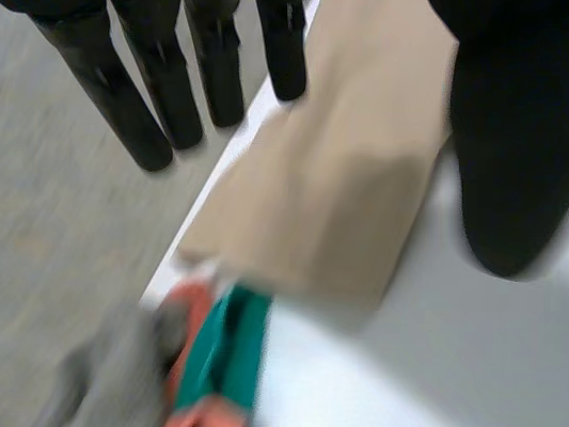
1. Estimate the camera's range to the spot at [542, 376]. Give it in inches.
Somewhere near 5.6 inches.
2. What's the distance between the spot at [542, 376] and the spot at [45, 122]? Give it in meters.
approx 0.552 meters
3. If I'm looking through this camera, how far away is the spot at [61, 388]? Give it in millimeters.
325 millimeters from the camera.
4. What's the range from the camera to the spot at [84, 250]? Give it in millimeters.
Close to 541 millimeters.
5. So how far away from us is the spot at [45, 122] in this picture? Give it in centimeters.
Around 50.8 centimeters.
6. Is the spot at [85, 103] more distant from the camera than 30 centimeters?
yes
